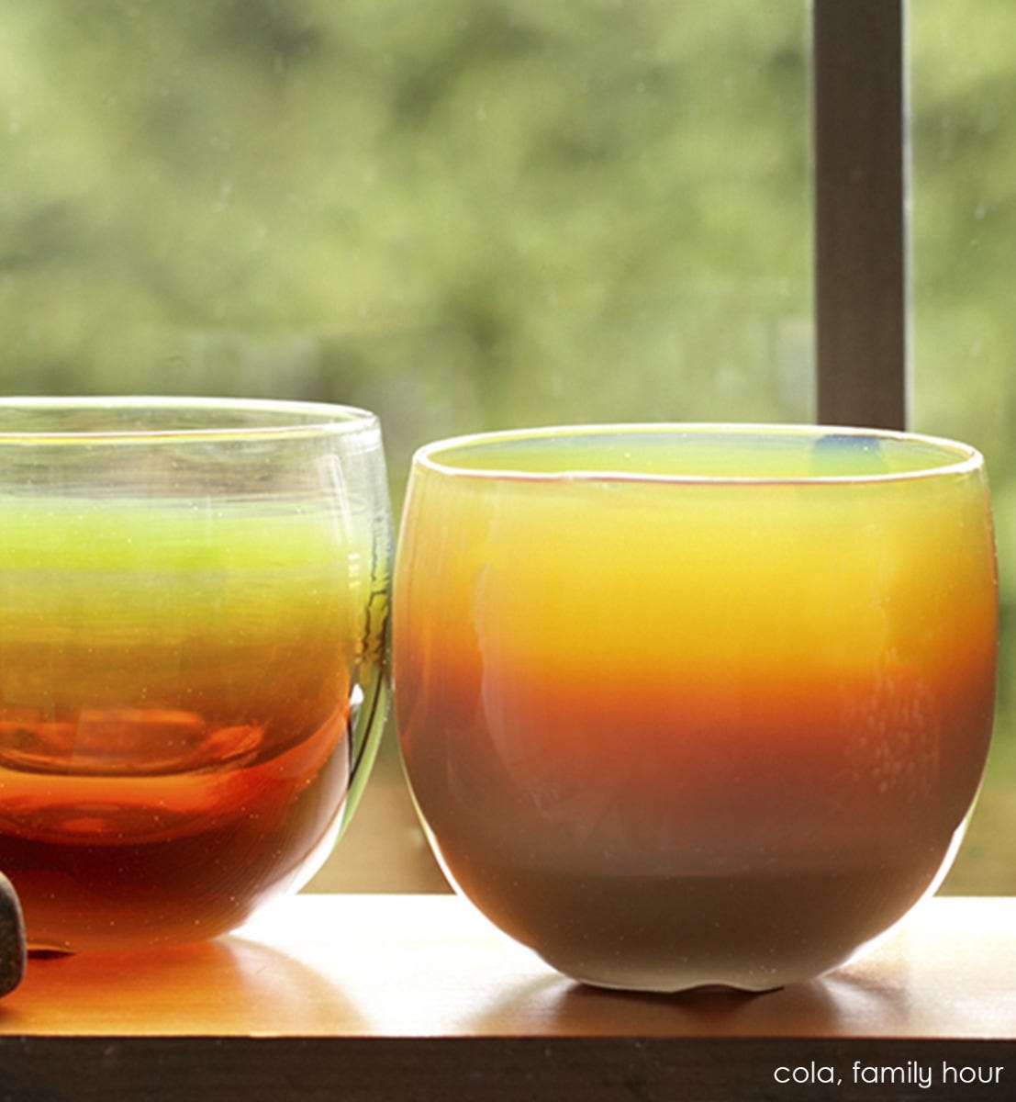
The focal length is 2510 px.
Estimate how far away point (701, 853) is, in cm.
35.3
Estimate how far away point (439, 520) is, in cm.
36.9
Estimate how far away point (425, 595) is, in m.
0.37
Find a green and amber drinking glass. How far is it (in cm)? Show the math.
Pixel: (693, 689)
Edge pixels: (398, 698), (993, 680)
Span in the image = √((993 - 398)² + (698 - 680)²) = 595 px
True span ≈ 8.4 cm
Distance = focal length · true span / span in the image = 2510 · 8.4 / 595 = 35.4 cm
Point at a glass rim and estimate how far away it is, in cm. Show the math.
Pixel: (933, 469)
Edge pixels: (413, 456), (982, 456)
Span in the image = 982 - 413 = 569 px
True span ≈ 8.8 cm
Distance = focal length · true span / span in the image = 2510 · 8.8 / 569 = 38.8 cm
